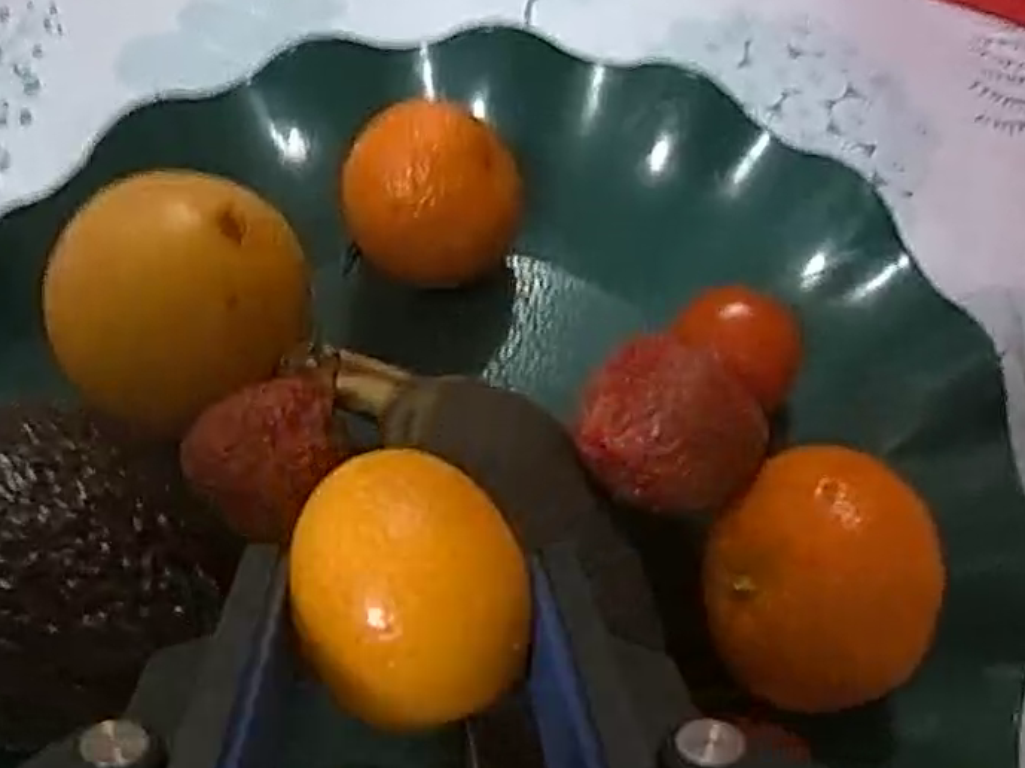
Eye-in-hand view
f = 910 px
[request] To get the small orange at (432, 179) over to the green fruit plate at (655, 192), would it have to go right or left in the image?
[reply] Right.
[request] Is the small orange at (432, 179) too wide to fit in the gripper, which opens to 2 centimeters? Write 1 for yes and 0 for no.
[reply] 1
